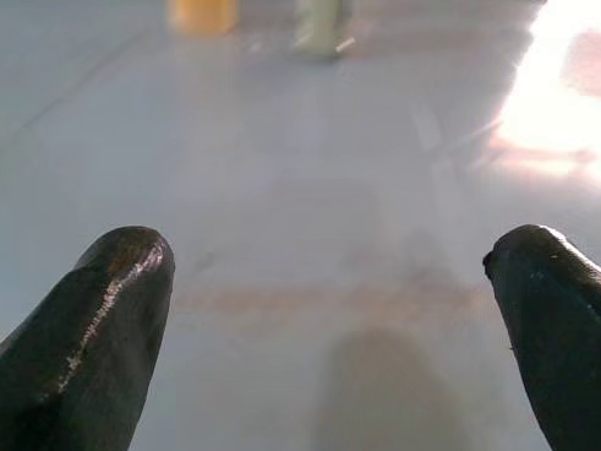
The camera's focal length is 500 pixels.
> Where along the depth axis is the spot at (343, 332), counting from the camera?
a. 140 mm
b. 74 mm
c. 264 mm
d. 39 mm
a. 140 mm
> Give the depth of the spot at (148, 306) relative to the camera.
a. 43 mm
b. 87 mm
b. 87 mm
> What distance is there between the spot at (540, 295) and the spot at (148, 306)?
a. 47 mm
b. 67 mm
b. 67 mm
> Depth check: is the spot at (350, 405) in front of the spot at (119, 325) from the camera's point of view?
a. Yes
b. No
b. No
